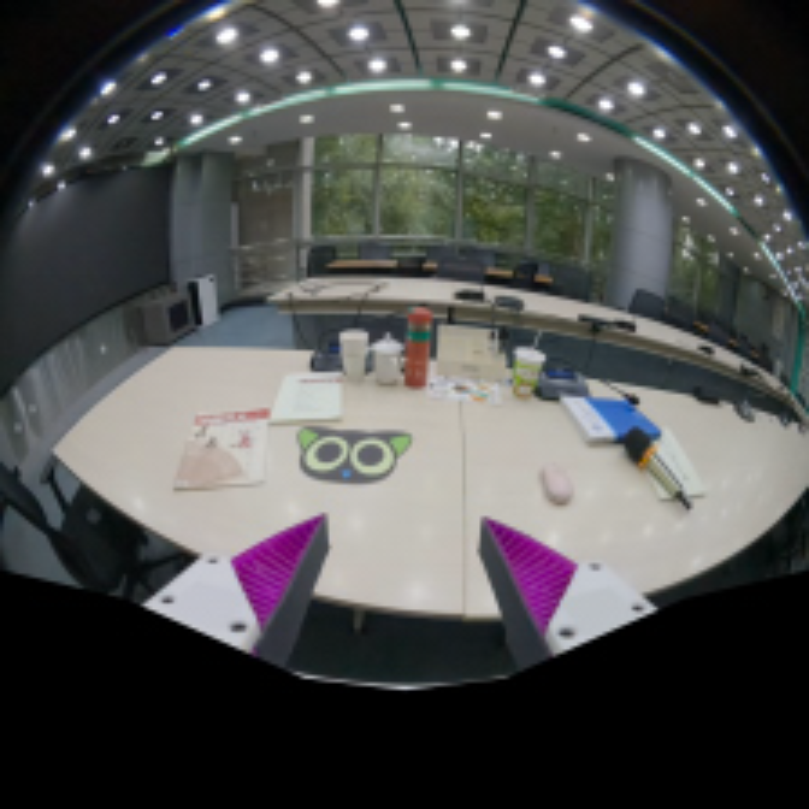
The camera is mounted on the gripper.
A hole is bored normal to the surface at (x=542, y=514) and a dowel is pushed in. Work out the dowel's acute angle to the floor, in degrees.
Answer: 90 deg.
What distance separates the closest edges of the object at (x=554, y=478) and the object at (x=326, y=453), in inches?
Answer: 11.2 in.
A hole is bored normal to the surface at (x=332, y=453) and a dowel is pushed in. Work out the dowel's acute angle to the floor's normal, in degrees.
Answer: 1 deg.
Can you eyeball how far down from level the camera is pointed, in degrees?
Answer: 31 deg.
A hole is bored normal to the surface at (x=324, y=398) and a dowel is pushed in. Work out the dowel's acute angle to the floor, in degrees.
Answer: 89 deg.
